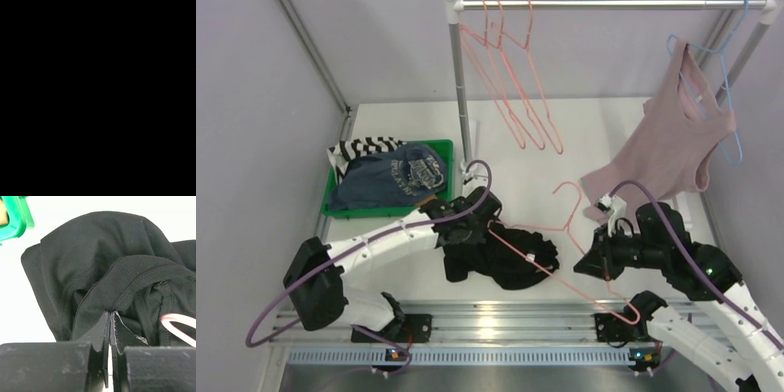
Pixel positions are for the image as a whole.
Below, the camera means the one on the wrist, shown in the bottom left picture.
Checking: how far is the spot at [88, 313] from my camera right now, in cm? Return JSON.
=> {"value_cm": 15.2}
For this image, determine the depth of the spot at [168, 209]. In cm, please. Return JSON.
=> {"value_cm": 19.5}
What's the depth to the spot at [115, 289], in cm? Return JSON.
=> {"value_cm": 14.6}
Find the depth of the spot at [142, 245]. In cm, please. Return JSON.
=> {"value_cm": 17.2}
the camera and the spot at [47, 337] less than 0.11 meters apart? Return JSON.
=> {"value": false}
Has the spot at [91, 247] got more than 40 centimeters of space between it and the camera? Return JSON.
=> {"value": false}
